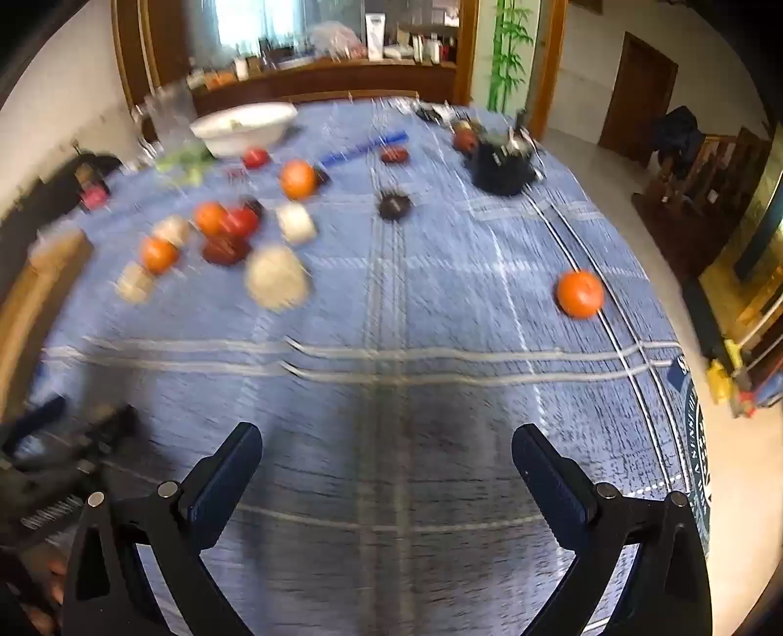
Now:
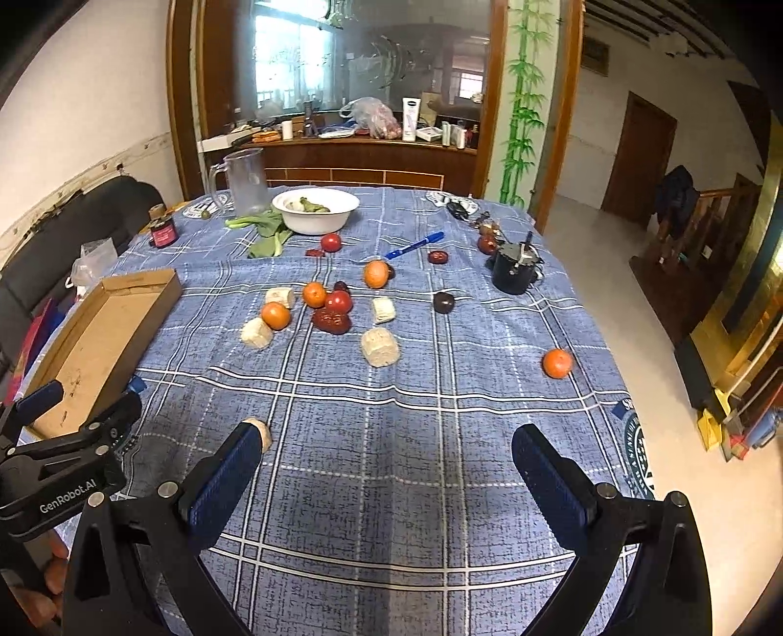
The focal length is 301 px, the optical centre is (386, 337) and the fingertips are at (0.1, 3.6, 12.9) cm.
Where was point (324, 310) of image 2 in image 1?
[218, 236]
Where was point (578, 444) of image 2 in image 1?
[621, 440]
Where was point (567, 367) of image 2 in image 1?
[596, 300]
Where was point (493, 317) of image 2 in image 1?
[472, 223]
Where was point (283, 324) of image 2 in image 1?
[164, 264]
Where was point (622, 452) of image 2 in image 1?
[685, 451]
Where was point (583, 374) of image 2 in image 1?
[620, 312]
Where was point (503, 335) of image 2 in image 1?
[489, 249]
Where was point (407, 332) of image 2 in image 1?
[332, 252]
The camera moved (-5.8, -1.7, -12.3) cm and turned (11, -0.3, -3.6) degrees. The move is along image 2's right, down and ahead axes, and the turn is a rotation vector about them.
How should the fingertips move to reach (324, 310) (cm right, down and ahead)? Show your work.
In image 1: (218, 236)
Lens distortion: too large to triangulate
Estimated depth ≈ 32.6 cm
Right of the camera ≈ -6.9 cm
Down from the camera ≈ -2.9 cm
From the fingertips = (right, down, depth) - fingertips = (-6.9, -2.9, 32.6) - (0.1, 3.6, 12.9) = (-7.0, -6.5, 19.7) cm
Would the fingertips close on that exact spot? no
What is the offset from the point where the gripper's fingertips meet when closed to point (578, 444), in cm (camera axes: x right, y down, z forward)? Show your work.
In image 1: (621, 440)
Lens distortion: large, but it mostly cancels out here
Without the rotation = (621, 440) rotated by (-11, 0.3, 3.6) degrees = (637, 527)
Parallax in y = 527 - 444 = 83 px
Pixels from centre = 527 - 337 = 190 px
Depth = (focal length * move down - pixels from centre * move ahead) / parallax = (301 * (-1.7) - 190 * (-12.3)) / 83 = (-511.7 - (-2337)) / 83 = 1825.3 / 83 = 22.0 cm
Right of the camera ≈ 17.4 cm
Down from the camera ≈ 9.7 cm
From the fingertips = (right, down, depth) - fingertips = (17.4, 9.7, 22.0) - (0.1, 3.6, 12.9) = (17.3, 6.1, 9.1) cm
Would the fingertips close on that exact spot? no
